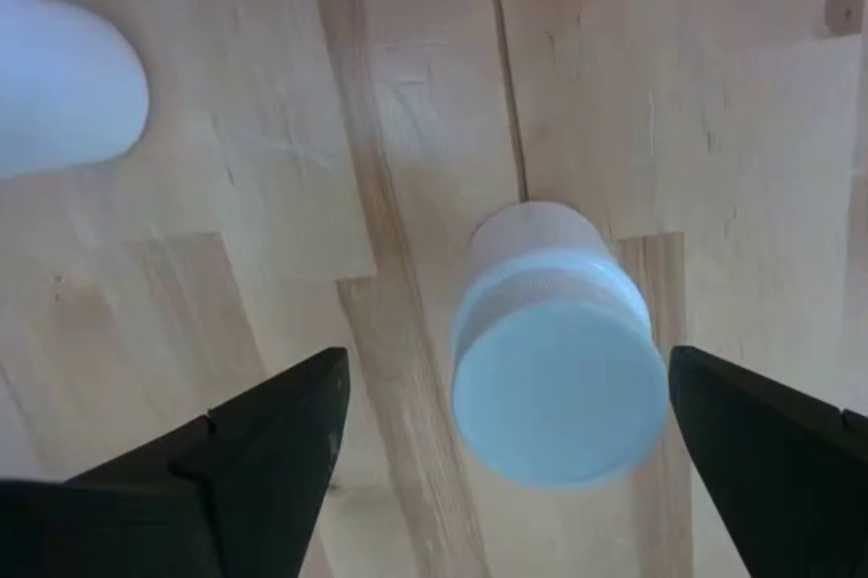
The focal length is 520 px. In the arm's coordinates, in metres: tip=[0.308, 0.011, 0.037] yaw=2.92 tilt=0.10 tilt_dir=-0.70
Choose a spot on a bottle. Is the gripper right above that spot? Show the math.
Bottle: pixel (555, 362)
Spot straight below the gripper: (524, 373)
Offset right in the picture ≈ 0.004 m
Offset up in the picture ≈ 0.015 m
Picture right, in the arm's axes = (cos(yaw), sin(yaw)) = (cos(2.92), sin(2.92)) = (-0.976, 0.220)
Picture up, in the arm's axes = (-sin(yaw), cos(yaw)) = (-0.220, -0.976)
Move = offset right × picture right + offset up × picture up = 0.004 × (-0.976, 0.220) + 0.015 × (-0.220, -0.976) = (-0.007, -0.014) m
Goal = tip + move = (0.308, 0.011) + (-0.007, -0.014) = (0.301, -0.003) m
Length of the move = √((-0.007)² + (-0.014)²) = 0.016 m
Lined up (within 0.02 m)? 0.016 < 0.02, so yes
